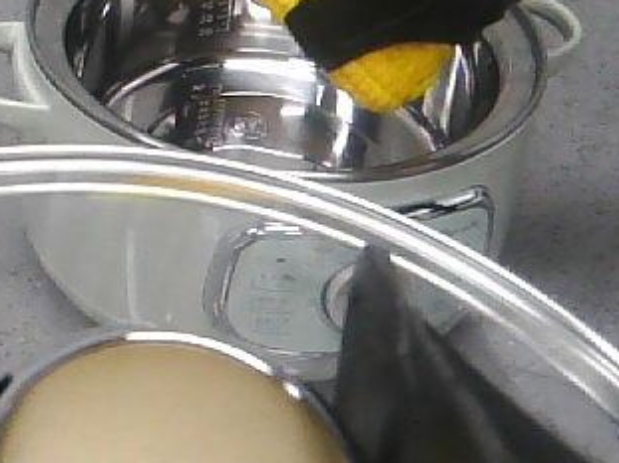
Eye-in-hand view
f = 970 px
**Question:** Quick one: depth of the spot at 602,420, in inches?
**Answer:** about 7.9 in

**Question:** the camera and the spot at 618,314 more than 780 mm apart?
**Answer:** nope

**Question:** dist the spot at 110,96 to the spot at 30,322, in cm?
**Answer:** about 12.4 cm

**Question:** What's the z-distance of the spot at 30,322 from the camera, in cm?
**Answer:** about 45.9 cm

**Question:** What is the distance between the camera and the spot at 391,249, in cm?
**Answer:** about 20.7 cm

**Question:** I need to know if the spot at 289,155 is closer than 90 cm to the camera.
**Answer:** yep

